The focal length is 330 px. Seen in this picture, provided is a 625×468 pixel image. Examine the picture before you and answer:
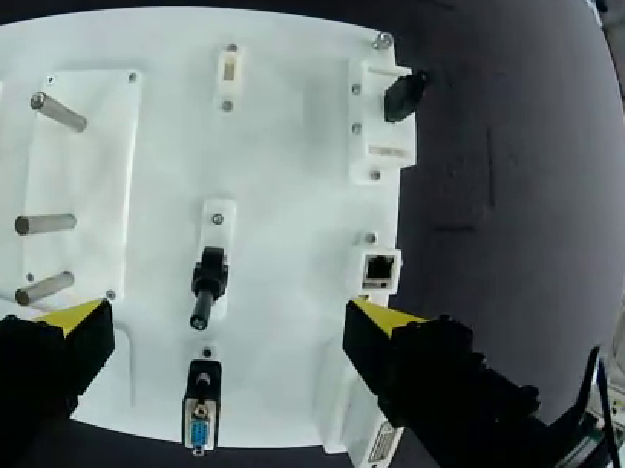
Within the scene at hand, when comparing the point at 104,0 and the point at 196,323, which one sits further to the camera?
the point at 104,0

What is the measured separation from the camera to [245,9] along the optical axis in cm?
14.3

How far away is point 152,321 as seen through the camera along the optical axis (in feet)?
0.480

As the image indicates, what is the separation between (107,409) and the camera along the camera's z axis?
143 mm

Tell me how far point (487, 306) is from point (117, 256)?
237 mm

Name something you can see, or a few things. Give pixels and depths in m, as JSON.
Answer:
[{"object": "white board", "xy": [276, 139], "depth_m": 0.153}, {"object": "small black plug", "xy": [209, 282], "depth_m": 0.110}, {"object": "network socket", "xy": [377, 269], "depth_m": 0.155}, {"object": "multi-pin connector", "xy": [199, 421], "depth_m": 0.112}]

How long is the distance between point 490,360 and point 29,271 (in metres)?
0.315

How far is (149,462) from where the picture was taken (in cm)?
15.8

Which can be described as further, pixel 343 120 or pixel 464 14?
pixel 464 14

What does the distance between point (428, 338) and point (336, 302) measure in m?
0.089

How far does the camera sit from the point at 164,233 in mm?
144

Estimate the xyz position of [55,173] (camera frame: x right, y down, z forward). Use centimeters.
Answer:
(-12.5, -2.7, 12.2)

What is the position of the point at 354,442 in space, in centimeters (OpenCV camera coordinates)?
(2.5, 9.8, 12.9)

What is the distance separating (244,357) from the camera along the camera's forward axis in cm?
16.0

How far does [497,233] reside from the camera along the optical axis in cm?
20.4

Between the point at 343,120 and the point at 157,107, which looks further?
the point at 343,120

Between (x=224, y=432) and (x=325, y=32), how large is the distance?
0.236 metres

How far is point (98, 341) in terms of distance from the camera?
8.6 cm
